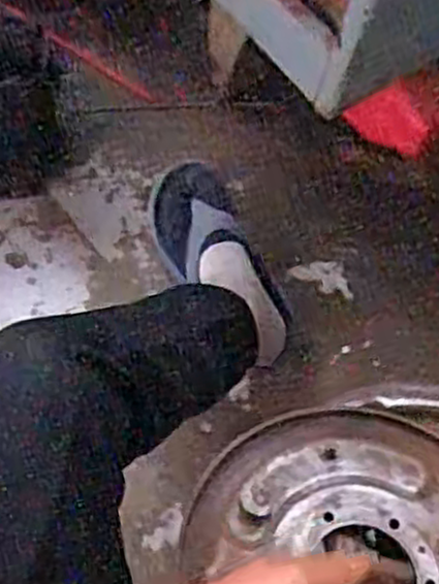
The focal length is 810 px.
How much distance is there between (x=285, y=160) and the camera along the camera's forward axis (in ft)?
3.51

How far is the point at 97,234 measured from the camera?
1.01 meters

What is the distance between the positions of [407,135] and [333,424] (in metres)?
0.47

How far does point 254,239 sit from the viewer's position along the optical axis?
109.4 cm

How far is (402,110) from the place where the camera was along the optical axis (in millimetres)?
1043

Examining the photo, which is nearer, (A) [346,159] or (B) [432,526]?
(B) [432,526]

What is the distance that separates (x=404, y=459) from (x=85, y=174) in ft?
1.86

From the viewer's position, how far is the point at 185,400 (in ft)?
2.16

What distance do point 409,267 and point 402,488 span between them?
0.44 metres

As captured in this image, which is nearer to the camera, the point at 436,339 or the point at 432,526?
the point at 432,526

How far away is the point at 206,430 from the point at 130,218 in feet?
0.98

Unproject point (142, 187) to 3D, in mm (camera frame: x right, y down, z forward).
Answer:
(-102, -134, 1080)

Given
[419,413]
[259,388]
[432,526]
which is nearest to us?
[432,526]

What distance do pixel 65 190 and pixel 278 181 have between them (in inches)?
10.76

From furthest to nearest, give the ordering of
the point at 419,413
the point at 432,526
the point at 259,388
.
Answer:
the point at 259,388, the point at 419,413, the point at 432,526

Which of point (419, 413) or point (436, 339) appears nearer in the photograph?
point (419, 413)

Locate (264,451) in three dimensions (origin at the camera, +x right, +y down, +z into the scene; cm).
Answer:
(4.1, 14.3, 72.1)

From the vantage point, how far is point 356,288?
1.09 metres

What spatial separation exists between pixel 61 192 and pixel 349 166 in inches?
14.40

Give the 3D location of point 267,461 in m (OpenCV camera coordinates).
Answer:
(0.042, 0.151, 0.713)

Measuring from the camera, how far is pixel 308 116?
104.0cm

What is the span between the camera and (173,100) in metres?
1.06

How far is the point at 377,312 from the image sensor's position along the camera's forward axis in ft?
3.55
